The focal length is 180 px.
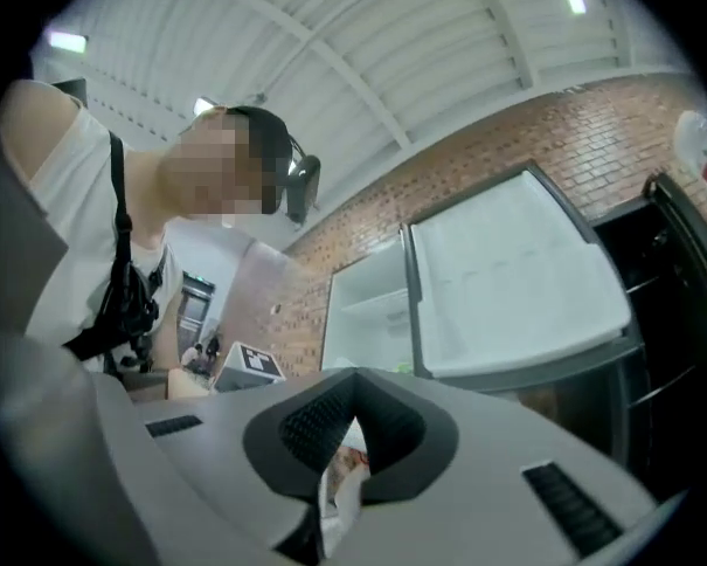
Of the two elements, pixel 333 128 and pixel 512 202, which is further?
pixel 333 128

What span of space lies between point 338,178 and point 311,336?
183.1 centimetres

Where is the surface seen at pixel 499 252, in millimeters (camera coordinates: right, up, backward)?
(275, 58, -273)

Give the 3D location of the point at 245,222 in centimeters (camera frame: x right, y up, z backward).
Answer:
(-157.9, 87.7, -230.0)

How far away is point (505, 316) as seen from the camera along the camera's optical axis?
0.760ft

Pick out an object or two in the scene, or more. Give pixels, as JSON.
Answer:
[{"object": "open fridge", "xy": [366, 301]}]

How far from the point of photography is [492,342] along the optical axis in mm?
232

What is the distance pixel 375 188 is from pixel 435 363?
61.84 inches

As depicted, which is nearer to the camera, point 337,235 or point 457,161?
point 457,161

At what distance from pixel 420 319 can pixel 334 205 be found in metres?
1.909

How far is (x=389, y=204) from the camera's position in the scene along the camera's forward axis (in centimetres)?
126.2

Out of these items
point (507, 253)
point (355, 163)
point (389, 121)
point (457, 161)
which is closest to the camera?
point (507, 253)

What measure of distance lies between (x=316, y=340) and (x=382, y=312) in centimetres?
75.5

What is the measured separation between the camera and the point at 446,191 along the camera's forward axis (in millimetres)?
923

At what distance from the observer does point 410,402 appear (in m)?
0.062

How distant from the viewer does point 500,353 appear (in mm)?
214

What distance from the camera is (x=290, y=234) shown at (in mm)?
2570

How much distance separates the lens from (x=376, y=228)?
1258mm
